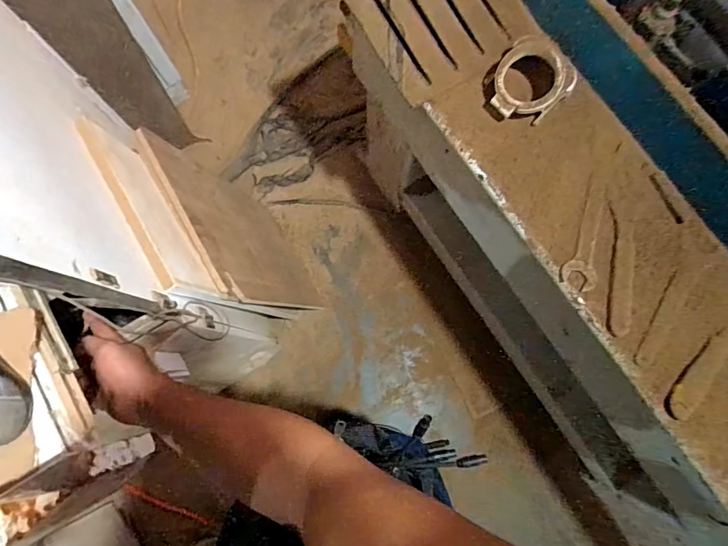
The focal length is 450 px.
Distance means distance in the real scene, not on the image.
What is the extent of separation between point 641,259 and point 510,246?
0.212m

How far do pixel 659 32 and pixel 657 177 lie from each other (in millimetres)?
231

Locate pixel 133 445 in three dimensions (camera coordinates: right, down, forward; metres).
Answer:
(-0.190, 0.142, 0.370)

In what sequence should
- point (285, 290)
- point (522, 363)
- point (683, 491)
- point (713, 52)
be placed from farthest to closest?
point (522, 363) → point (285, 290) → point (683, 491) → point (713, 52)

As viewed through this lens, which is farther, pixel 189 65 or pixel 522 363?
pixel 189 65

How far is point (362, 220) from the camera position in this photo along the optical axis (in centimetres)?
153.0

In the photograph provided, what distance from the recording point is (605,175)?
2.514 ft

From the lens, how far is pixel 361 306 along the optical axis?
4.978 ft

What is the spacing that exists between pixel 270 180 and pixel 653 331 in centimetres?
119.7

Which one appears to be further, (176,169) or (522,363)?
(522,363)

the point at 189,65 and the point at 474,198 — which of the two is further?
the point at 189,65

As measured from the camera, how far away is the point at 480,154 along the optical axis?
801 millimetres

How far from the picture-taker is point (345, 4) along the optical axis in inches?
33.27

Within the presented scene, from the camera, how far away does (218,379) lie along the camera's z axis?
1245 millimetres

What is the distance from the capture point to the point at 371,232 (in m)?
1.529

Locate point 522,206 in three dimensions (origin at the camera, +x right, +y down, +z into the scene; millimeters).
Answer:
(272, -114, 771)

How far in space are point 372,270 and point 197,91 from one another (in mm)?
903

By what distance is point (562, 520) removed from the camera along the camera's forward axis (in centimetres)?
136.0

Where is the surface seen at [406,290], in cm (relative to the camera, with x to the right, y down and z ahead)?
(14.3, 5.8, 152.8)

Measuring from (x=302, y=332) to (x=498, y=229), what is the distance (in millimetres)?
820

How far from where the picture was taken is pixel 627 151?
0.760m

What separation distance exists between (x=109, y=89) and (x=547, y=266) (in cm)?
115.2

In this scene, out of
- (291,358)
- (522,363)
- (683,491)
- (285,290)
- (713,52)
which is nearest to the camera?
(713,52)
